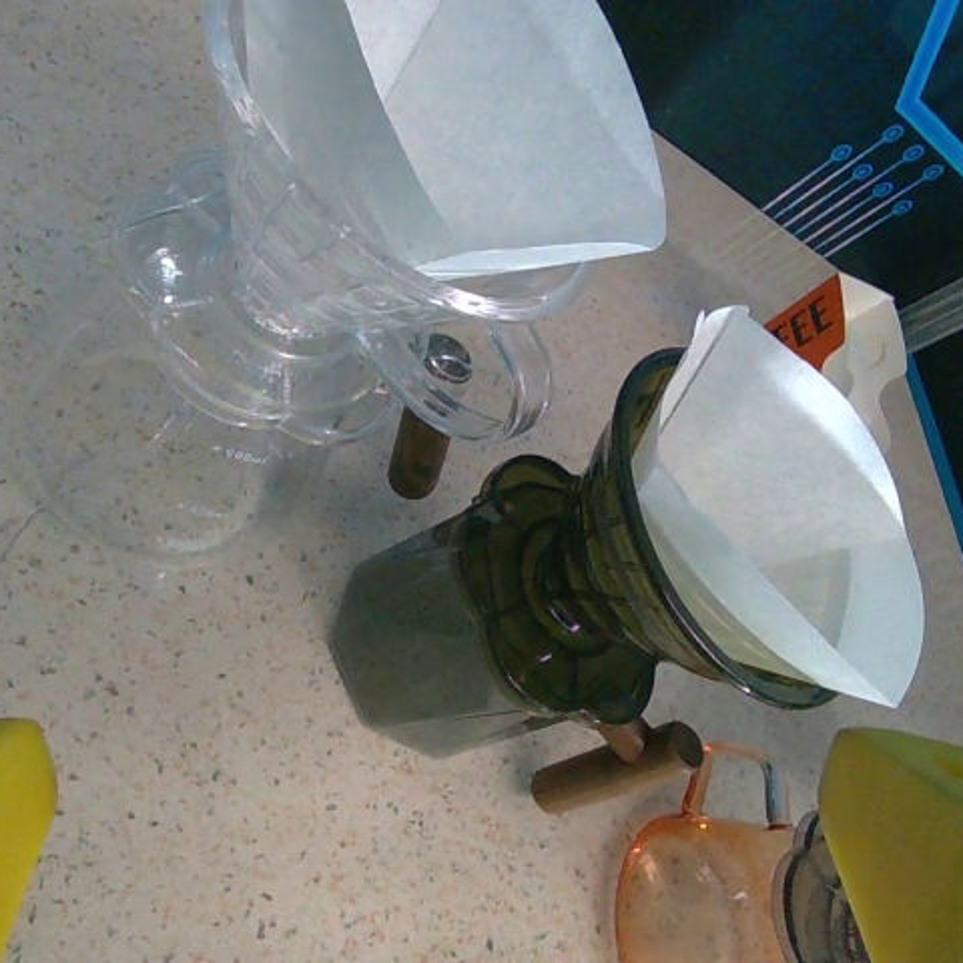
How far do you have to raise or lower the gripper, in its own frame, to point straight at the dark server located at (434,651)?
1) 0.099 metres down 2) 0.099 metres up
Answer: 1
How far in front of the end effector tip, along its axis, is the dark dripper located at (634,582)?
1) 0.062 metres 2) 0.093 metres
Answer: 2
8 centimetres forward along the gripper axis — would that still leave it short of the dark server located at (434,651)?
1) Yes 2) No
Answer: 1
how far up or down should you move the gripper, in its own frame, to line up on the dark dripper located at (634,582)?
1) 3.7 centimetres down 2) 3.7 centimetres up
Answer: 1
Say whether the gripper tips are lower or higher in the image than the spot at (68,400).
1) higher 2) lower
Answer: 2
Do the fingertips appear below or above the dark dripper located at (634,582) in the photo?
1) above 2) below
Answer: 2
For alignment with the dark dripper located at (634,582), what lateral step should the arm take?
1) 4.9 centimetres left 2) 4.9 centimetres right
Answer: 2
